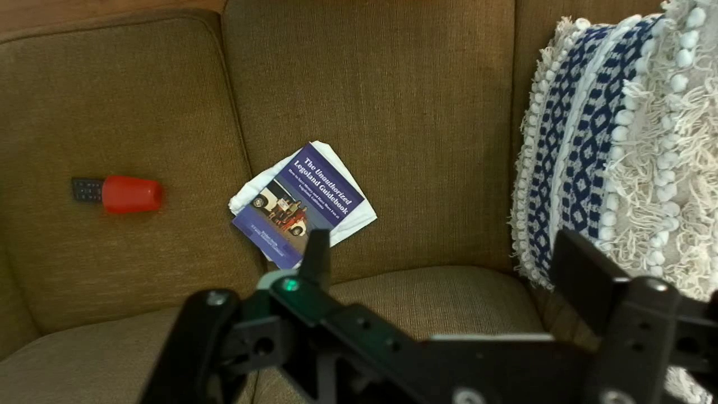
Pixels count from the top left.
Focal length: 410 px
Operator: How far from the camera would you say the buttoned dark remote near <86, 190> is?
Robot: Estimated at 81.1cm.
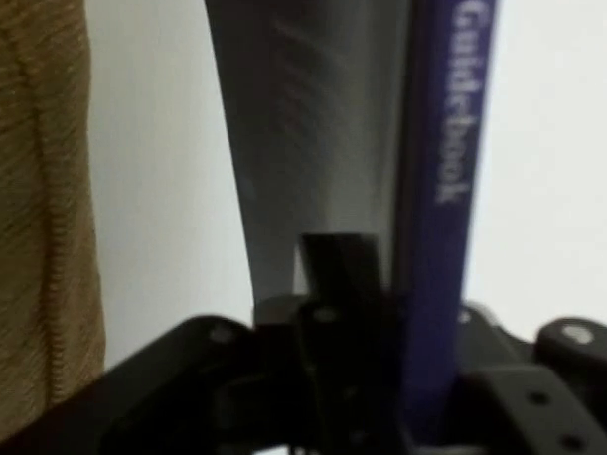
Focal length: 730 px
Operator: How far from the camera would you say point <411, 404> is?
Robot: Estimated at 11.0cm.
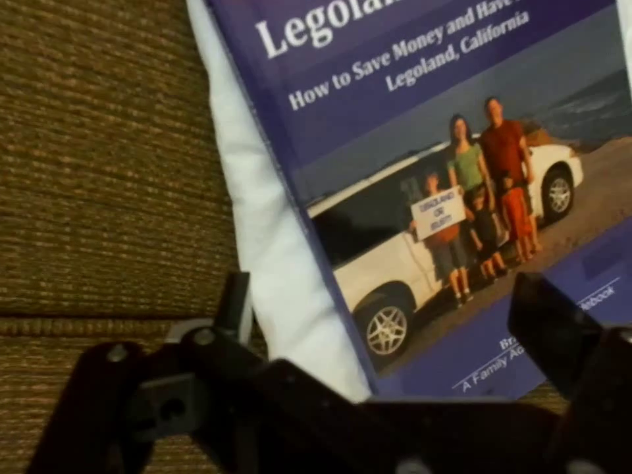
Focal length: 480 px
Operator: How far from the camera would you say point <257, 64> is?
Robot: Estimated at 14.6cm.
